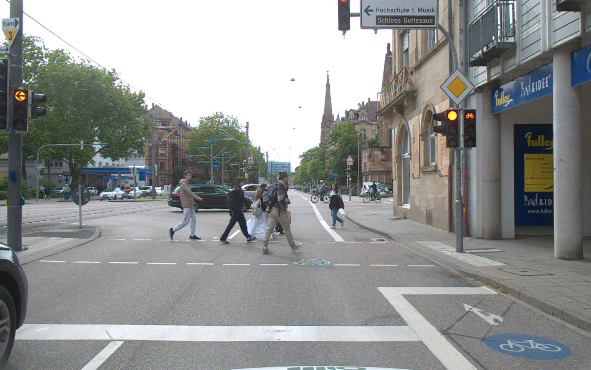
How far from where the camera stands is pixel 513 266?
29.3 feet

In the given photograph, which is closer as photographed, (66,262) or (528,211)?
(66,262)

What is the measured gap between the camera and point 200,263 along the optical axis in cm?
929

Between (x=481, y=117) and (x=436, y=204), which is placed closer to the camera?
(x=481, y=117)

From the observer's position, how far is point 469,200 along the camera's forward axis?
14.0 m

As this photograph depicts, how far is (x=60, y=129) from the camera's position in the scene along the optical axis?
67352mm

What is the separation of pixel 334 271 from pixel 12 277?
5518 mm

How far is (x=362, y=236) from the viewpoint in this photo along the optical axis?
14.7 metres

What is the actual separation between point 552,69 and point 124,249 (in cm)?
986

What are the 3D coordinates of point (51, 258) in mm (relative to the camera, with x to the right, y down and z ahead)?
(-4793, 1401, 9573)

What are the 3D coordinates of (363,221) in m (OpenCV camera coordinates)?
(2.69, 1.61, 21.31)

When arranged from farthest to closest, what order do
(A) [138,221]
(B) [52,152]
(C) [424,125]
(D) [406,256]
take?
(B) [52,152], (A) [138,221], (C) [424,125], (D) [406,256]

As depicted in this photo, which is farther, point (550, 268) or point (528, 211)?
point (528, 211)

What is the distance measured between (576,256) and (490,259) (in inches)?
61.7

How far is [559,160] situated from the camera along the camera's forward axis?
9.76 m

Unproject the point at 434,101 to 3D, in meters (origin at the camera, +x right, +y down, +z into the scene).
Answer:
(4.47, -2.57, 16.61)

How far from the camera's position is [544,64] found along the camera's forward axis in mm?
11199

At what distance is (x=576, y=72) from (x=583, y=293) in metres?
4.79

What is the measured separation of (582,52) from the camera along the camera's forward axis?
9.21 metres

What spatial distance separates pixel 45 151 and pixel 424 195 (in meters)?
60.4

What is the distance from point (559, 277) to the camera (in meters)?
7.57

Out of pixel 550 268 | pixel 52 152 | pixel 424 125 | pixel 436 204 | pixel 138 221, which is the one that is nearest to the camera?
pixel 550 268

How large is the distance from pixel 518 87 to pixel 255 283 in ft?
26.6
